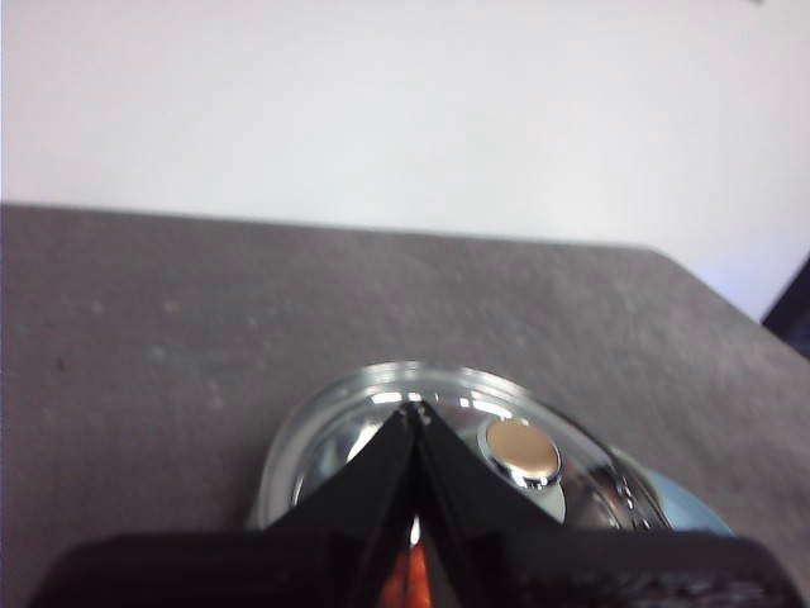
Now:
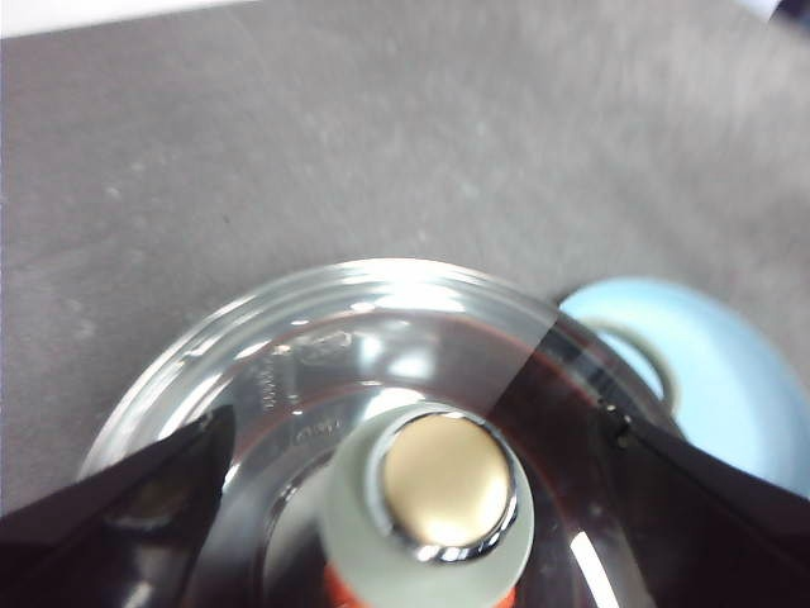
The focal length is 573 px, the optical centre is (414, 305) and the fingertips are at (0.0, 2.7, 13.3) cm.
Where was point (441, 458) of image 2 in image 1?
[517, 443]
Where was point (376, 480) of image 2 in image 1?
[484, 445]
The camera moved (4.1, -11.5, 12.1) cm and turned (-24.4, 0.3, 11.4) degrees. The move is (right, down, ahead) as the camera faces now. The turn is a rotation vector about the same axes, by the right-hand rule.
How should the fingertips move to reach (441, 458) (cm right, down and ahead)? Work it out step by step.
Same point in image 1: (517, 443)
Lens distortion: small
Without the rotation = (517, 443) rotated by (24.4, -0.3, -11.4) degrees = (514, 174)
Shift in y = 174 - 458 = -284 px
Pixels from centre = 174 - 305 = -131 px
Depth = (focal length · move down - pixels from centre · move ahead) / shift = (573 · (-11.5) - (-131) · 12.1) / (-284) = (-6589.5 - (-1585.1)) / (-284) = -5004.4 / (-284) = 17.6 cm
Right of the camera = (x - centre x) · depth / focal length = (441 - 414) · 17.6 / 573 = 0.8 cm
Down from the camera = (y - centre y) · depth / focal length = (458 - 305) · 17.6 / 573 = 4.7 cm
Offset = (right, down, depth) - fingertips = (0.8, 4.7, 17.6) - (0.0, 2.7, 13.3) = (0.8, 2.0, 4.3) cm
Is that point where the fingertips would close? no
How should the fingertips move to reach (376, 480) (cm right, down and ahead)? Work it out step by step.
Same point in image 1: (484, 445)
Lens distortion: small
Without the rotation = (484, 445) rotated by (24.4, -0.3, -11.4) degrees = (482, 182)
Shift in y = 182 - 480 = -298 px
Pixels from centre = 182 - 305 = -123 px
Depth = (focal length · move down - pixels from centre · move ahead) / shift = (573 · (-11.5) - (-123) · 12.1) / (-298) = (-6589.5 - (-1488.3)) / (-298) = -5101.2 / (-298) = 17.1 cm
Right of the camera = (x - centre x) · depth / focal length = (376 - 414) · 17.1 / 573 = -1.1 cm
Down from the camera = (y - centre y) · depth / focal length = (480 - 305) · 17.1 / 573 = 5.2 cm
Offset = (right, down, depth) - fingertips = (-1.1, 5.2, 17.1) - (0.0, 2.7, 13.3) = (-1.1, 2.5, 3.8) cm
Is that point where the fingertips would close? no
